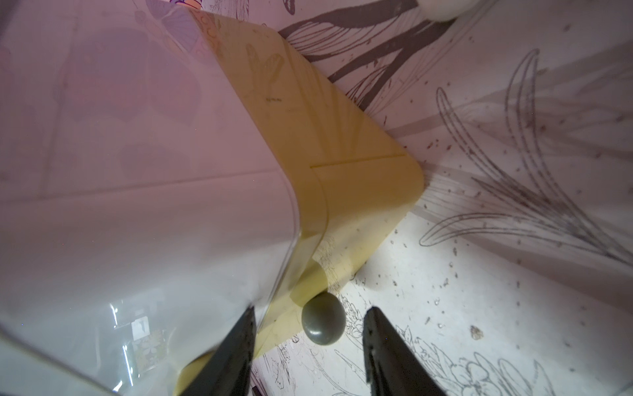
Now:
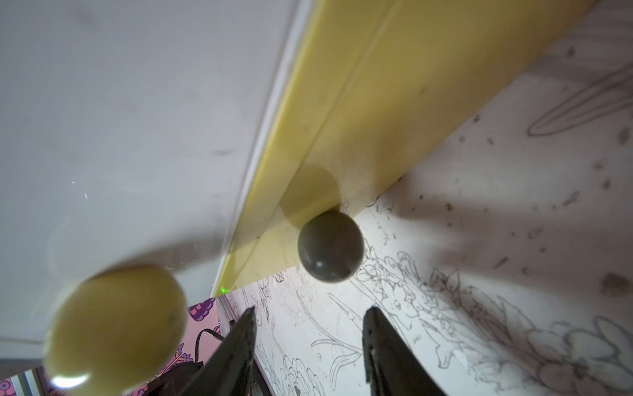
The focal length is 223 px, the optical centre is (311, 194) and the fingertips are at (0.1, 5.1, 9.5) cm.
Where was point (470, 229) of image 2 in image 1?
[408, 298]
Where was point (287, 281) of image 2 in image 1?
[302, 341]
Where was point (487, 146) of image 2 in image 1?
[404, 248]
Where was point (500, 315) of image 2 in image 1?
[435, 356]
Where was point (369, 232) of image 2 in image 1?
[354, 299]
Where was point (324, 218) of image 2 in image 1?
[316, 300]
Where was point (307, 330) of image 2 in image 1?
[323, 387]
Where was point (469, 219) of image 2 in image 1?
[406, 292]
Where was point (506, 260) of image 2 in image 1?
[429, 319]
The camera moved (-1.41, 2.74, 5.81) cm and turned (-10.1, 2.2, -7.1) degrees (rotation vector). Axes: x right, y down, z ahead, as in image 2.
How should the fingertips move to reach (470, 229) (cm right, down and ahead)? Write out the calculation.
In image 1: (408, 298)
Lens distortion: small
Corrected for the turn = (408, 298) rotated by (10.1, -2.2, 7.1) degrees = (382, 262)
Parallax in x = 382 - 470 = -88 px
Pixels from centre = 382 - 311 = 71 px
Depth = (focal length × move right - pixels from centre × move ahead) / parallax = (223 × (-1.41) - 71 × 5.81) / (-88) = (-314.43 - 412.51) / (-88) = -726.94 / (-88) = 8.3 cm
Right of the camera = (x - centre x) × depth / focal length = (470 - 311) × 8.3 / 223 = 5.9 cm
Down from the camera = (y - centre y) × depth / focal length = (229 - 194) × 8.3 / 223 = 1.3 cm
From the fingertips = (right, down, depth) - fingertips = (5.9, 1.3, 8.3) - (0.1, 5.1, 9.5) = (5.8, -3.8, -1.2) cm
Between the fingers? no
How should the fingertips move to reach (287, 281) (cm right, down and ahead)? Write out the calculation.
In image 1: (302, 341)
Lens distortion: small
Corrected for the turn = (302, 341) rotated by (10.1, -2.2, 7.1) degrees = (280, 288)
Parallax in x = 280 - 287 = -7 px, too small to triangulate
Depth by eye ≈ 23.1 cm
Right of the camera ≈ -2.5 cm
Down from the camera ≈ 8.4 cm
From the fingertips = (right, down, depth) - fingertips = (-2.5, 8.4, 23.1) - (0.1, 5.1, 9.5) = (-2.6, 3.3, 13.6) cm
Between the fingers? no
